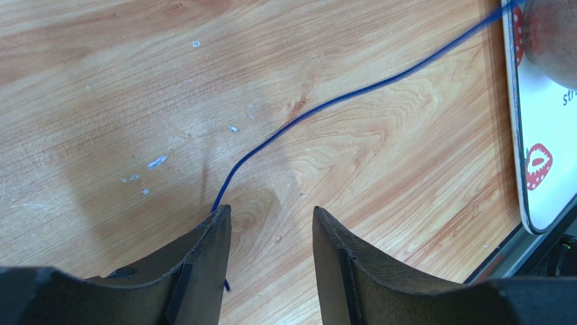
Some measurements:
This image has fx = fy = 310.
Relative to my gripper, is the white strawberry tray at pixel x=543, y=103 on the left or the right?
The answer is right.
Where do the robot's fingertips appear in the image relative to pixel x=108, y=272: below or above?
The robot's fingertips appear above pixel x=108, y=272 in the image.
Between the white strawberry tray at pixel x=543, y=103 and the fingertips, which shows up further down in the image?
The fingertips are further down in the image.
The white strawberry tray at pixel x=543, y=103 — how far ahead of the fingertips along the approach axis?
About 16.6 cm along the axis.
